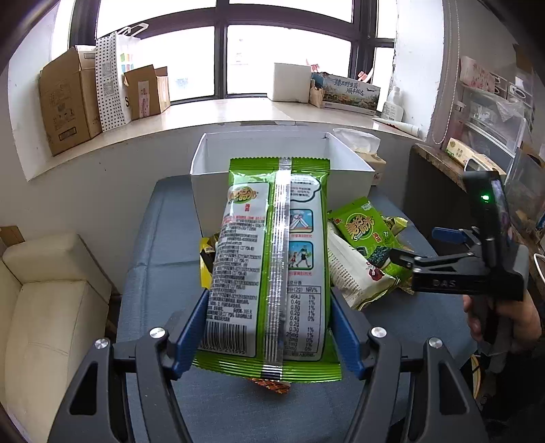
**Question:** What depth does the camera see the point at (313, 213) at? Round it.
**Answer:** That's 12 centimetres.

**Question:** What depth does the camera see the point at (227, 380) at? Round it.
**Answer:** That's 19 centimetres.

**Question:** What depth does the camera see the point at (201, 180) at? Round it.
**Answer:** That's 27 centimetres.

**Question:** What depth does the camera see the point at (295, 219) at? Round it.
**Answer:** That's 12 centimetres.

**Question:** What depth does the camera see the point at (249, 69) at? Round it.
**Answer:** That's 77 centimetres.

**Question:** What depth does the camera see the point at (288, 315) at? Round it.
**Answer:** That's 10 centimetres.

